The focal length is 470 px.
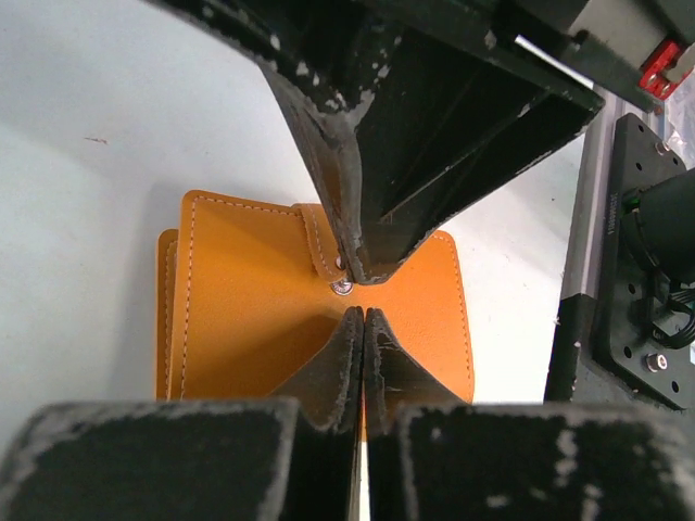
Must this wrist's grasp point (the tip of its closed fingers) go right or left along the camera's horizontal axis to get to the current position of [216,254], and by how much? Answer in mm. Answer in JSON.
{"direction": "left", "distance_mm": 44}

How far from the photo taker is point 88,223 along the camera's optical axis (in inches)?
5.82

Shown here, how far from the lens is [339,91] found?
0.217 feet

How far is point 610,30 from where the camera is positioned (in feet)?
0.217

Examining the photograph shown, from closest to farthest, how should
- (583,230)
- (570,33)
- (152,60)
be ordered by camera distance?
(570,33), (152,60), (583,230)

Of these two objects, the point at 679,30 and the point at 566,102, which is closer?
the point at 679,30

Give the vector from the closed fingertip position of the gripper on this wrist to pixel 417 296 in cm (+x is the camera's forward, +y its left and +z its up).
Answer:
(1.7, -2.0, 0.5)

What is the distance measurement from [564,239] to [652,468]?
0.250 metres

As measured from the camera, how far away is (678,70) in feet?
0.264

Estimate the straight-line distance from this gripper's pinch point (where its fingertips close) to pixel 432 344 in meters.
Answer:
0.030

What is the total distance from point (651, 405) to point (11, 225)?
291 mm

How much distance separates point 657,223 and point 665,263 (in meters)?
0.023

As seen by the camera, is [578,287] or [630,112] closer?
[578,287]

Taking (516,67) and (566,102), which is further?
(566,102)

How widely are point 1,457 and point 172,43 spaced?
14.8 cm

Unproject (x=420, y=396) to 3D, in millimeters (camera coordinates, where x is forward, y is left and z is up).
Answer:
(79, -13, -23)

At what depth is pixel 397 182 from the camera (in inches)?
4.23

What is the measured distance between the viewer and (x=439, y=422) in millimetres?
32

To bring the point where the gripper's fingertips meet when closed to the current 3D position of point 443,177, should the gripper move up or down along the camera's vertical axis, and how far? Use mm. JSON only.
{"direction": "up", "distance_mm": 39}

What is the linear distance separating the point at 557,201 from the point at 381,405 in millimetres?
231

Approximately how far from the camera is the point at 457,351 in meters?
0.167

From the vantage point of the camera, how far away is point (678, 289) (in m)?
0.263

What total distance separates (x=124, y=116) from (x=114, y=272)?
0.186ft

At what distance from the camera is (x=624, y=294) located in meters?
0.247

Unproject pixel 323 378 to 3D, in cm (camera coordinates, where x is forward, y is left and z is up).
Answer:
(8.8, 0.5, -2.2)

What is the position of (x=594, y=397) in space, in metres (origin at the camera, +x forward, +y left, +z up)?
(0.224, -0.122, -0.068)

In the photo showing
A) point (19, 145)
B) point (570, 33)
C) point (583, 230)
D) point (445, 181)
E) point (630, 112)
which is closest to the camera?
point (570, 33)
